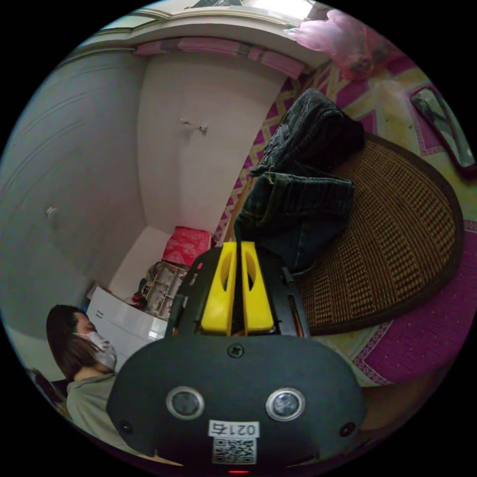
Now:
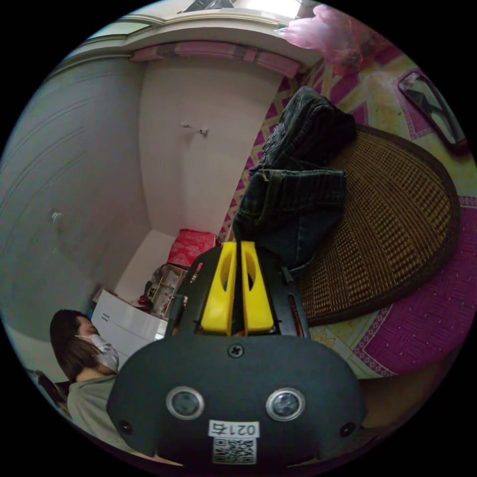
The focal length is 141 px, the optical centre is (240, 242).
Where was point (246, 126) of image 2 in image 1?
[246, 125]
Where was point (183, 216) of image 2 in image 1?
[179, 213]
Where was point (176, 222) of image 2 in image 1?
[172, 220]
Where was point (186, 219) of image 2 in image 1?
[182, 216]
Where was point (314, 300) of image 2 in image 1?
[316, 310]
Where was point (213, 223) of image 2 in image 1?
[209, 221]
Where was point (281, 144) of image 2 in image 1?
[285, 147]
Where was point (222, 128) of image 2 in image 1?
[222, 126]
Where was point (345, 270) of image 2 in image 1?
[348, 282]
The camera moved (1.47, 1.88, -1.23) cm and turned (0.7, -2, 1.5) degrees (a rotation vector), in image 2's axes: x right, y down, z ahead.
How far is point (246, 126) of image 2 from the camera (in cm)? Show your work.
In image 1: (246, 125)
Lens distortion: too large to triangulate
Depth ≈ 164.3 cm
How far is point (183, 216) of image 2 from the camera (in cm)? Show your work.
In image 1: (179, 213)
Lens distortion: small
With the camera's turn undone = (179, 213) rotated by (-0.7, 2, -1.5) degrees = (184, 217)
Disparity in x = 184 - 183 = 1 px, too small to triangulate
Depth ≈ 332.0 cm
